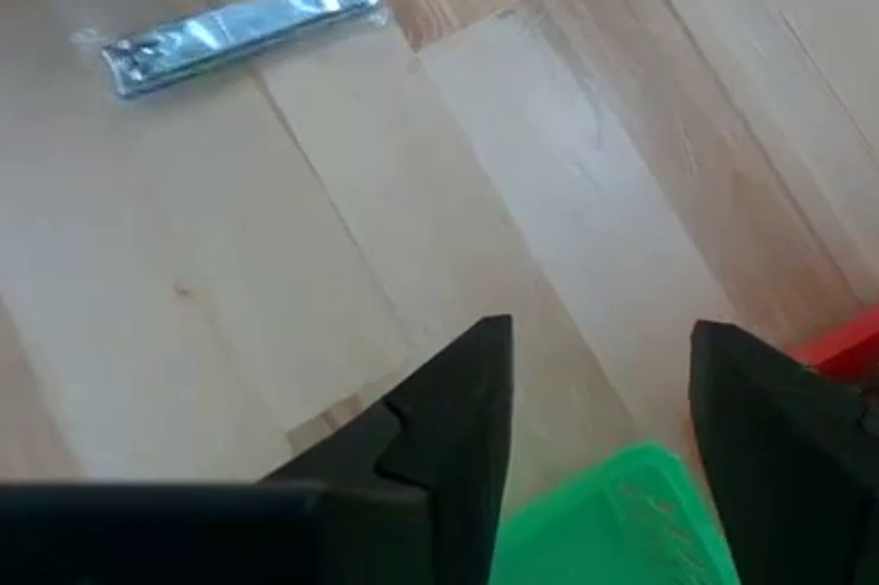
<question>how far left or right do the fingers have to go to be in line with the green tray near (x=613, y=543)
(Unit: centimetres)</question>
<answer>1 cm right</answer>
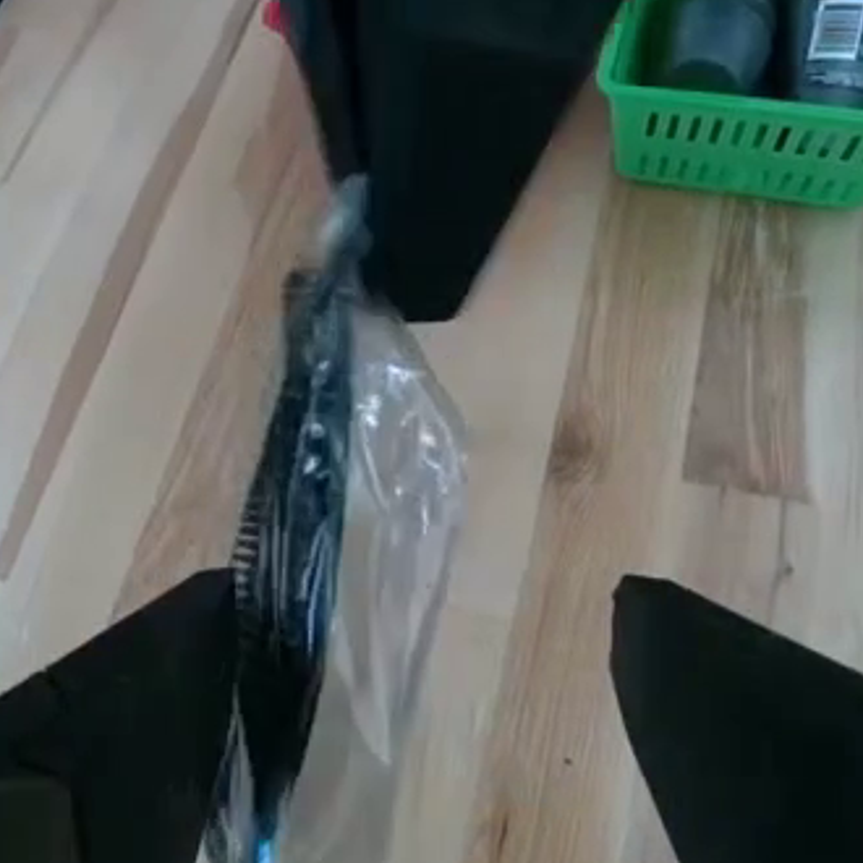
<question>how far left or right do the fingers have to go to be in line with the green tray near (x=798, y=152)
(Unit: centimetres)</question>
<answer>14 cm right</answer>
